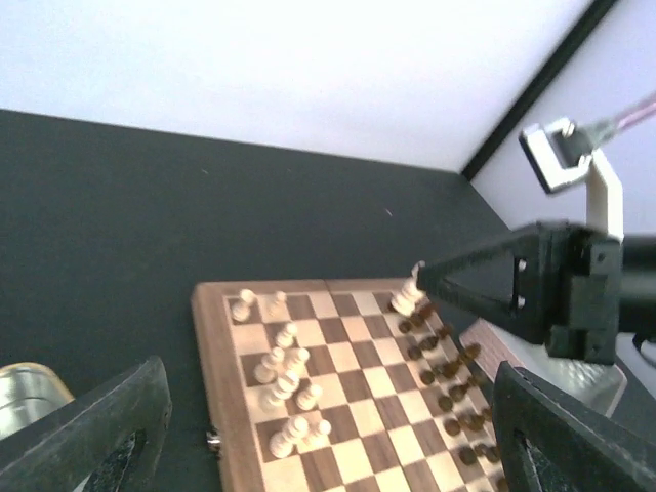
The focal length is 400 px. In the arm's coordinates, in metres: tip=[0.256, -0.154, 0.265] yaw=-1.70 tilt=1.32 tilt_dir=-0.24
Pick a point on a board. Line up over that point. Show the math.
Board: pixel (387, 445)
Spot straight below the gripper: below the image
Error right in the image ≈ 0.156 m
Error up in the image ≈ 0.101 m
Image right, in the arm's axes = (cos(yaw), sin(yaw)) = (cos(-1.70), sin(-1.70)) = (-0.129, -0.992)
Image up, in the arm's axes = (-sin(yaw), cos(yaw)) = (0.992, -0.129)
Move = error right · image right + error up · image up = 0.156 · (-0.129, -0.992) + 0.101 · (0.992, -0.129) = (0.080, -0.168) m
Target = tip + move = (0.256, -0.154) + (0.080, -0.168) = (0.336, -0.322) m
Length of the move = √(0.080² + (-0.168)²) = 0.186 m
Already lined up (within 0.02 m)? 0.186 ≥ 0.02, so no
